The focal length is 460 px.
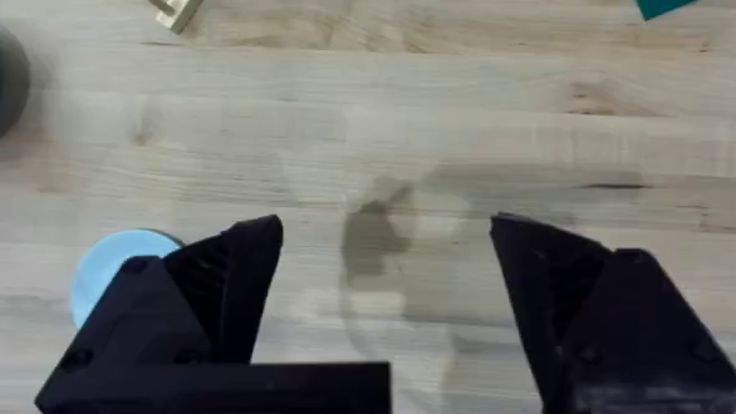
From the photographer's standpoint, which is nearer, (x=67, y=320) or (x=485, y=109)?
(x=485, y=109)

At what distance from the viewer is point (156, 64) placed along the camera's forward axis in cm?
40.4

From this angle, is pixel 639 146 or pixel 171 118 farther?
pixel 171 118

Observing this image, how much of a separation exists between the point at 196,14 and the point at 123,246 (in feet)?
0.690

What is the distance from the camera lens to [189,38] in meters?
0.401

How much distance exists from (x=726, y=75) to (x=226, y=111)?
0.414m

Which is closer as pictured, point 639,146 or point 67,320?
point 639,146

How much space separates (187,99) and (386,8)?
7.41 inches

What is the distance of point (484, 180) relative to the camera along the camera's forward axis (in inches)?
14.85

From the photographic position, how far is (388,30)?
38.4cm

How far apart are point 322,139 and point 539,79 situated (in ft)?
0.616

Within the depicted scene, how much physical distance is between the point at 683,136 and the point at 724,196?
0.189 feet

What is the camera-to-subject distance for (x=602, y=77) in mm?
367

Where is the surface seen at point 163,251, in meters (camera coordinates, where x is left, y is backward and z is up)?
(0.174, -0.400, -0.038)

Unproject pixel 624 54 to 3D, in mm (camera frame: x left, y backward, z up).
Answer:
(-211, -366, 125)

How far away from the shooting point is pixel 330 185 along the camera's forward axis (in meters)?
0.390

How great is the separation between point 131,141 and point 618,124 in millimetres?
413

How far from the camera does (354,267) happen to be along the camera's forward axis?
0.388 metres

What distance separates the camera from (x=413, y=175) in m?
0.383

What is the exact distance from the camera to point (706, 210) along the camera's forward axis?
1.182 feet

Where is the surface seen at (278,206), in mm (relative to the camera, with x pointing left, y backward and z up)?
(76, -394, 1)
